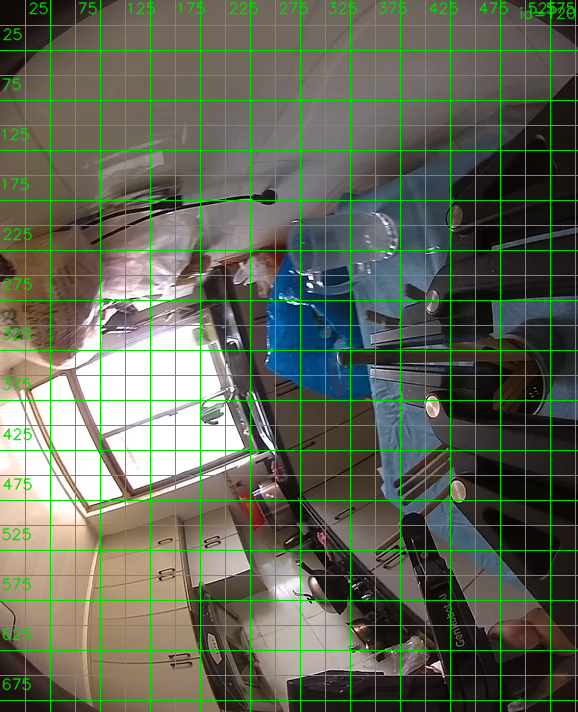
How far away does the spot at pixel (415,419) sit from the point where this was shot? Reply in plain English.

About 47.8 centimetres.

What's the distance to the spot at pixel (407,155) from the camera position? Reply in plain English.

Its depth is about 43.2 centimetres.

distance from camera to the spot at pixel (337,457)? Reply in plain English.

Depth: 171.9 centimetres.

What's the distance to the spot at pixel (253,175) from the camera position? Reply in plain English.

It's about 42.7 centimetres away.

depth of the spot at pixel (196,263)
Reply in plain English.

That's 86.4 centimetres.

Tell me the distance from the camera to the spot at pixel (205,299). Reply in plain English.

It's about 171.9 centimetres away.

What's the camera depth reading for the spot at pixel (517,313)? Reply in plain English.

24.4 centimetres.

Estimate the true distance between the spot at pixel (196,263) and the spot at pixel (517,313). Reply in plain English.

That's roughly 93.5 centimetres.

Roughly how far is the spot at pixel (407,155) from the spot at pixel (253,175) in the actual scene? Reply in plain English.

Around 32.9 centimetres.

